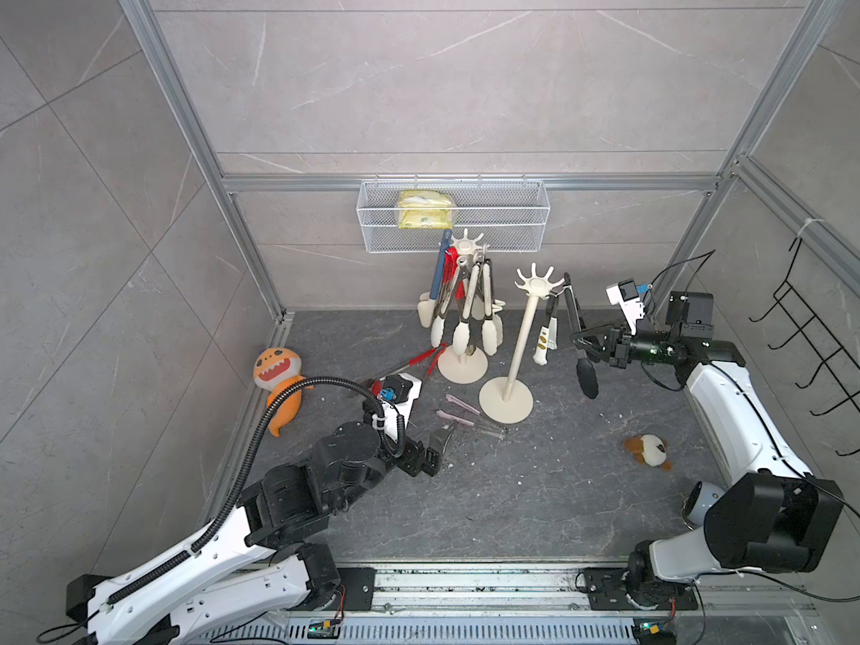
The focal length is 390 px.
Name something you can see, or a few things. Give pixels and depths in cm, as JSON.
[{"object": "blue handle cream tongs", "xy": [427, 305], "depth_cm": 91.4}, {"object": "wide cream handle tongs", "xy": [488, 326], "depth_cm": 87.6}, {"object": "pink tip small tongs", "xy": [487, 426], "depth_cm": 98.1}, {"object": "brown white small toy", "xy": [650, 450], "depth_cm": 90.3}]
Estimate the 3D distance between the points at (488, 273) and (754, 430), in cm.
50.4
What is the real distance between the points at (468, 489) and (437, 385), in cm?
28.9
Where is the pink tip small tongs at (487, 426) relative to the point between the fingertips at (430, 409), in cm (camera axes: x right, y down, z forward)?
13.1, 10.0, 34.4
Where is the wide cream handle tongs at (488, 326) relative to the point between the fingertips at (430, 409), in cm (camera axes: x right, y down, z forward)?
12.2, -14.6, 23.8
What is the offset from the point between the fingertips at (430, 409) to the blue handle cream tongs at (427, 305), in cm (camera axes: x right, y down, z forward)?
-1.8, -19.6, 27.7
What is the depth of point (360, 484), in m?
0.466
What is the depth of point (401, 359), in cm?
111.1
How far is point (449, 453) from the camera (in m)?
0.931
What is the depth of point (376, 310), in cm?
123.7
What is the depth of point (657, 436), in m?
0.933
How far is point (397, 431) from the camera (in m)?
0.554
